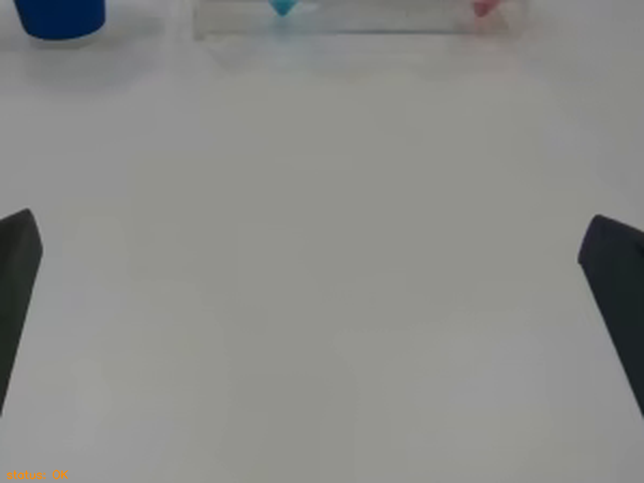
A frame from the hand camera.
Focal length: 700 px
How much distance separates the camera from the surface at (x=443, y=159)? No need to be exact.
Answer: 40cm
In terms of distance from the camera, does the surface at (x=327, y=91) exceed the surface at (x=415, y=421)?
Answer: yes
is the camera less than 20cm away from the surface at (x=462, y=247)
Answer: no
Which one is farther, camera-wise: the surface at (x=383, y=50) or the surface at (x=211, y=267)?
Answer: the surface at (x=383, y=50)
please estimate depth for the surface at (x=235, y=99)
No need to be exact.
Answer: 43cm
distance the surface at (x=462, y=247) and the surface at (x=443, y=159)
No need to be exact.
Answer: 7cm
